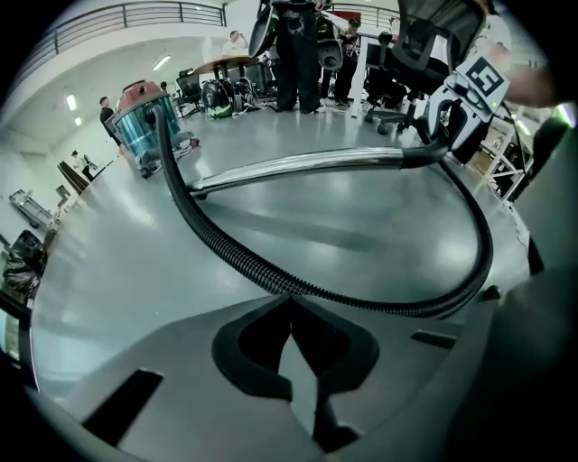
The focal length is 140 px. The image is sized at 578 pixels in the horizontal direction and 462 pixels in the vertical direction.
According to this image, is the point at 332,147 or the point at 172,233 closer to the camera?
the point at 172,233

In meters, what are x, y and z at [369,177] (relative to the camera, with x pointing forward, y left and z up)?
(0.363, -0.244, 0.155)

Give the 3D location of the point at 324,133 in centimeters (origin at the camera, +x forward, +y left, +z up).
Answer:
(60.7, -18.3, 48.6)

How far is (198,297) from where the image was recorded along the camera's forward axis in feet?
0.624

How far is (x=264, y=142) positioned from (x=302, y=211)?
0.463 m

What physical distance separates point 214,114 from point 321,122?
1.127 meters

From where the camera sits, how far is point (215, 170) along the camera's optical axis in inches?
16.76

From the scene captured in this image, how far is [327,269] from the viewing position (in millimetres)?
213

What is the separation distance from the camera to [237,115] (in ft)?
3.656

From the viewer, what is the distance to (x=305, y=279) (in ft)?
0.673

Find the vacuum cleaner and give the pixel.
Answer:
(144, 126)

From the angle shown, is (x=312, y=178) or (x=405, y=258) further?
(x=312, y=178)

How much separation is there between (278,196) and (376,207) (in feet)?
0.763

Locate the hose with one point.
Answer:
[272, 276]

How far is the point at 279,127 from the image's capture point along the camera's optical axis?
0.688 m

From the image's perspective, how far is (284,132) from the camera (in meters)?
0.631

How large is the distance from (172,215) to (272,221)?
0.947ft

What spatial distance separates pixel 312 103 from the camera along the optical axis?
888 millimetres
